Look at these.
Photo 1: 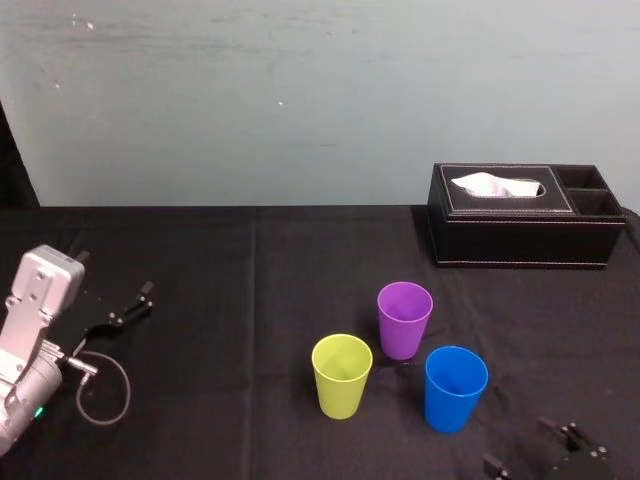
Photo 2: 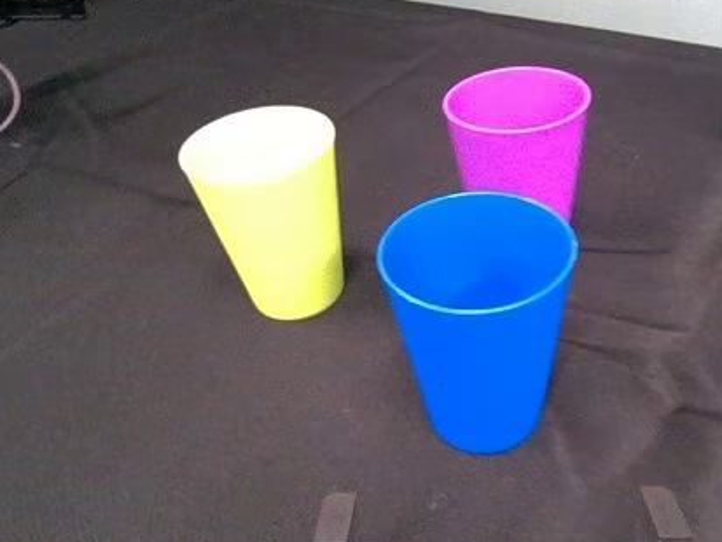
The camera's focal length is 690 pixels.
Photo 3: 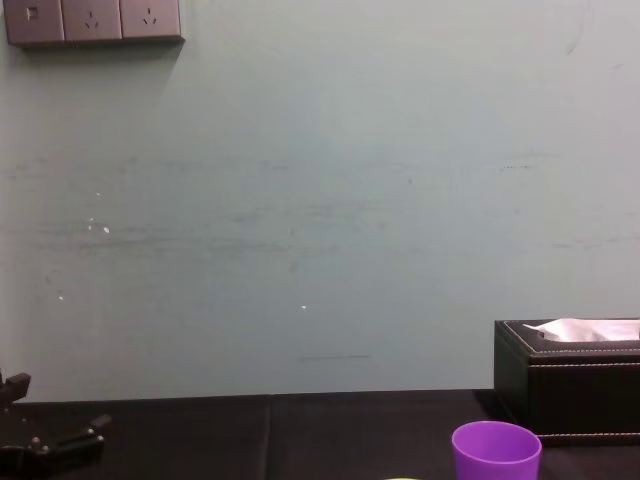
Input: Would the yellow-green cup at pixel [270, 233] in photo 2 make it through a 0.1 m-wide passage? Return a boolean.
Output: True
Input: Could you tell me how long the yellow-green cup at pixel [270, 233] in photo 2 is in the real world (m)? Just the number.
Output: 0.095
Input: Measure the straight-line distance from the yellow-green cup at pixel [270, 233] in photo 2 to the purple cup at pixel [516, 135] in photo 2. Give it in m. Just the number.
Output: 0.108
